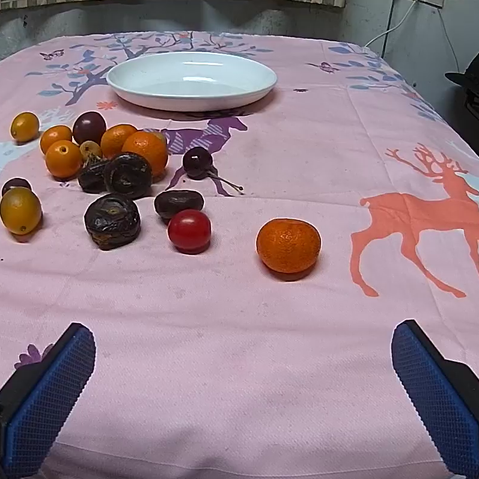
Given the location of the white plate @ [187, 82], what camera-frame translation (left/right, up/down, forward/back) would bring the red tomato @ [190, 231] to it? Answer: 55 mm to the left, 232 mm up and 308 mm forward.
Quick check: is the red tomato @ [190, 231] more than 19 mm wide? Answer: Yes.
